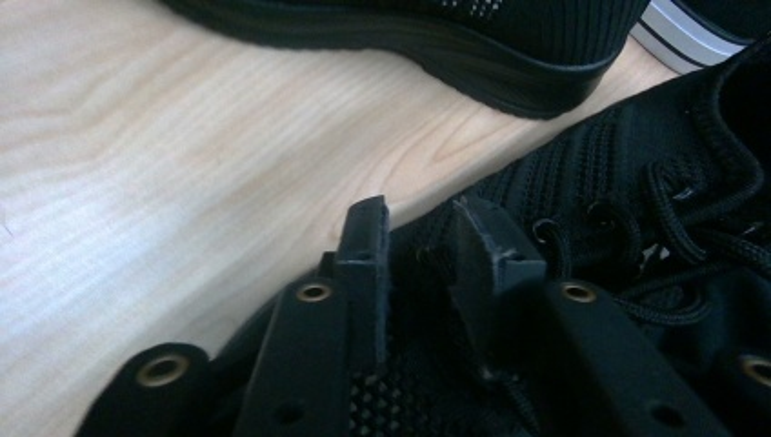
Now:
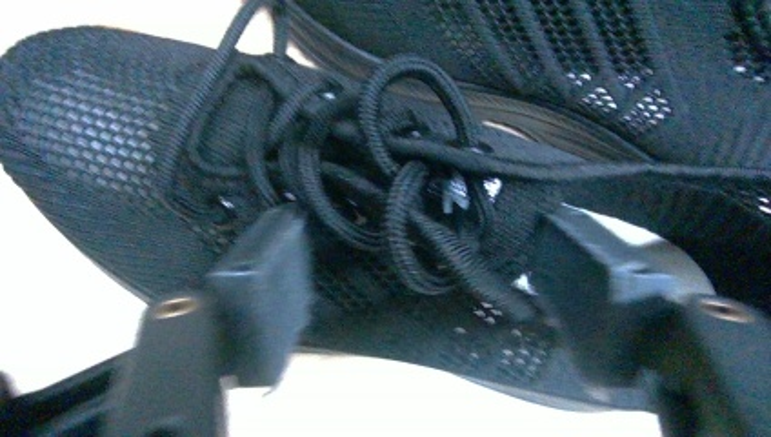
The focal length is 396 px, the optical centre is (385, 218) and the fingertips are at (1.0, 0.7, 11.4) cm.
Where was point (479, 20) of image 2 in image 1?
out of view
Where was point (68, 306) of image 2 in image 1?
out of view
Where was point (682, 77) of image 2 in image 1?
out of view
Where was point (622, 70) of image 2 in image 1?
out of view
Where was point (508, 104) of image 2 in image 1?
[385, 23]
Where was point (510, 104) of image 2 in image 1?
[384, 22]
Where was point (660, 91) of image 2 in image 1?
out of view
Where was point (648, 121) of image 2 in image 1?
[491, 7]
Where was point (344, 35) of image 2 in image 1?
out of view
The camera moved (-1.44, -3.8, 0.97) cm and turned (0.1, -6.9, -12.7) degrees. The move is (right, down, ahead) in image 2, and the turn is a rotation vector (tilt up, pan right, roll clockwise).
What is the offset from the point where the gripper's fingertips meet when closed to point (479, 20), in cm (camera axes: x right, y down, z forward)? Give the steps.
Match in image 1: out of view, so can't triangulate
Estimated depth ≈ 14.5 cm
Right of the camera = (x - centre x) * depth / focal length = (479 - 385) * 14.5 / 396 = 3.4 cm
Down from the camera = (y - centre y) * depth / focal length = (20 - 218) * 14.5 / 396 = -7.2 cm
Offset = (right, down, depth) - fingertips = (3.4, -7.2, 14.5) - (1.0, 0.7, 11.4) = (2.4, -7.9, 3.1) cm
Between the fingers? no
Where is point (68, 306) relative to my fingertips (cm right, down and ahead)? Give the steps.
Match in image 1: out of view, so can't triangulate
Estimated depth ≈ 15.2 cm
Right of the camera = (x - centre x) * depth / focal length = (68 - 385) * 15.2 / 396 = -12.2 cm
Down from the camera = (y - centre y) * depth / focal length = (306 - 218) * 15.2 / 396 = 3.4 cm
Offset = (right, down, depth) - fingertips = (-12.2, 3.4, 15.2) - (1.0, 0.7, 11.4) = (-13.2, 2.7, 3.8) cm
Between the fingers? no
